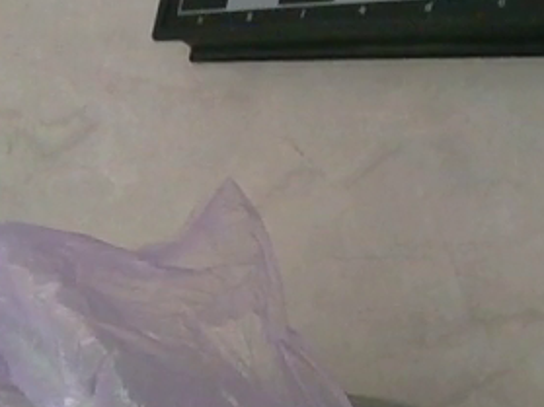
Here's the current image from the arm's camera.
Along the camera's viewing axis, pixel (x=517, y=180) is 0.41 meters out.
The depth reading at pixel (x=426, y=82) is 0.45 meters.
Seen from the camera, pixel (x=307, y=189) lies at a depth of 0.48 meters.
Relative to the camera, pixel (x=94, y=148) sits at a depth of 0.59 meters.
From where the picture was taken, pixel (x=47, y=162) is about 0.62 meters away.
